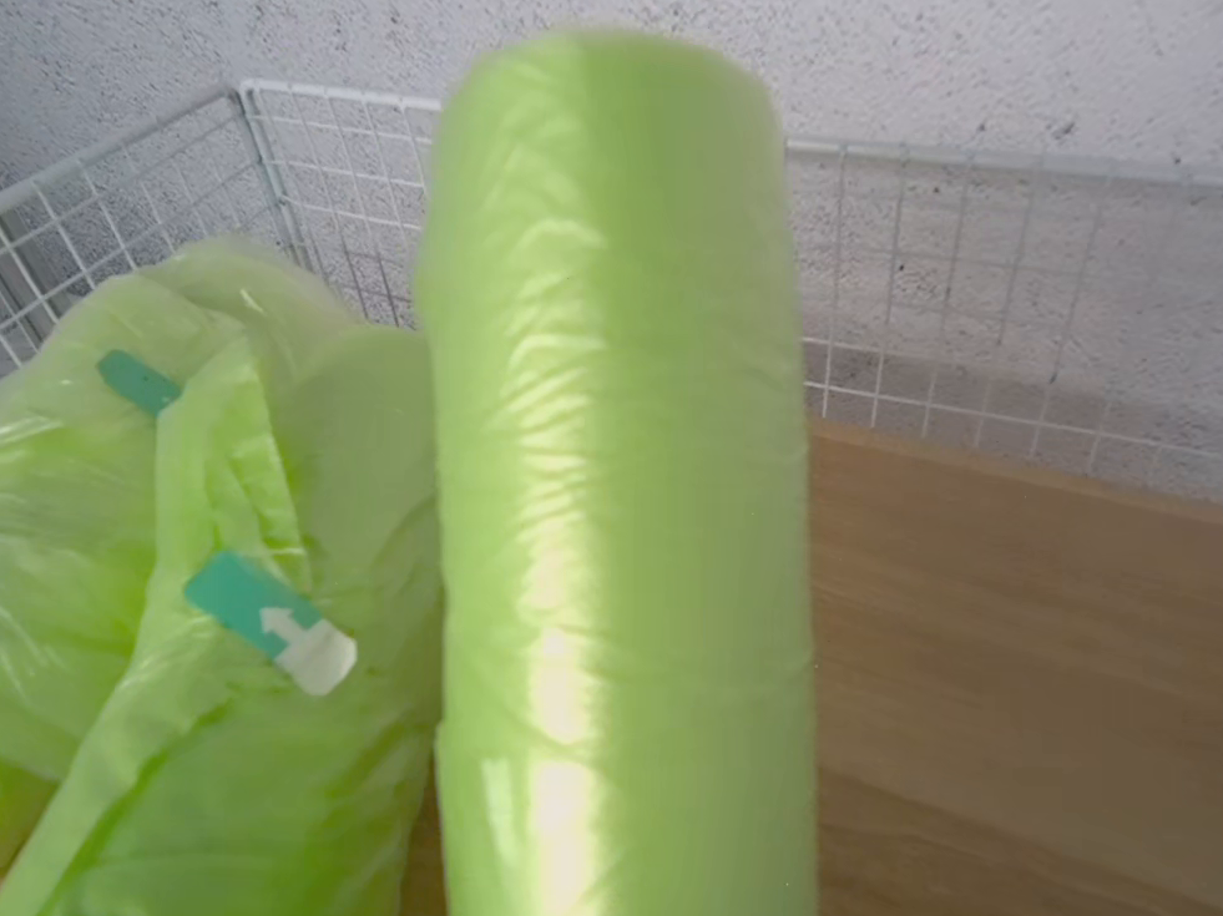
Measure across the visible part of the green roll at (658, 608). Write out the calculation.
Physical size ≈ 3.3 cm
Edges: (448, 617), (809, 602)
Size in the image = √((809 - 448)² + (617 - 602)²) = 361 px
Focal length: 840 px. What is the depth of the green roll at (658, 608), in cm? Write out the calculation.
Depth = focal length · physical size / size in the image = 840 · 3.3 / 361 = 7.7 cm
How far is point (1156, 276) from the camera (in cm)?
30.7
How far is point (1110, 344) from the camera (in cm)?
33.0
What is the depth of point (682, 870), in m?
0.068
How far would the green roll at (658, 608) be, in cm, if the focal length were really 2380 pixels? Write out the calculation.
Depth = focal length · physical size / size in the image = 2380 · 3.3 / 361 = 21.8 cm
